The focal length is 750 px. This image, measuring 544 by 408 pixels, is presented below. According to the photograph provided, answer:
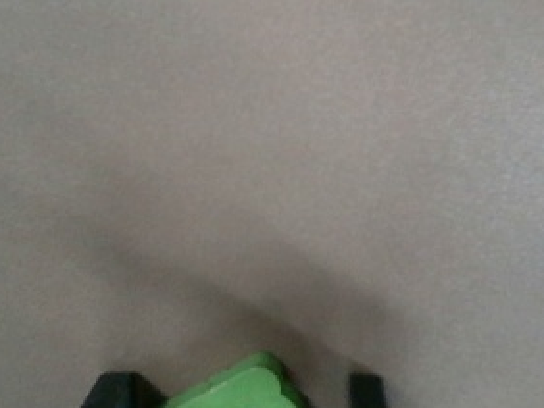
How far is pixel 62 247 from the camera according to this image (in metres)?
0.150

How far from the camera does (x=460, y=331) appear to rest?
0.152 meters

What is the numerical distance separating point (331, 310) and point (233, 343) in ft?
0.069

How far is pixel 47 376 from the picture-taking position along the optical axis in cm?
15.7

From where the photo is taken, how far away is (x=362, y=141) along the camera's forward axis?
0.472 ft

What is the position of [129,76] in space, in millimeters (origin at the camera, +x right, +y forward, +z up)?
(-27, 142, 25)

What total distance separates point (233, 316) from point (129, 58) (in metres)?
0.055

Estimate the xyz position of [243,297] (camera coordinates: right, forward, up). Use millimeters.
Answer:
(-6, 151, -19)

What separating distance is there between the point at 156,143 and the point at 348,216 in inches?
1.58

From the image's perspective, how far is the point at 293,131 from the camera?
144 mm

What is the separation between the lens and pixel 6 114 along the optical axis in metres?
0.145

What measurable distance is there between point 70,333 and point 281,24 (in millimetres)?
76

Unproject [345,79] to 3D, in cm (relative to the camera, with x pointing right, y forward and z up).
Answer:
(1.4, 14.1, 2.4)

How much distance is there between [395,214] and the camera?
14.7 centimetres

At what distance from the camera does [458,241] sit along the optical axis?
148 mm

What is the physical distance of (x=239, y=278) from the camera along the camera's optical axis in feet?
0.494
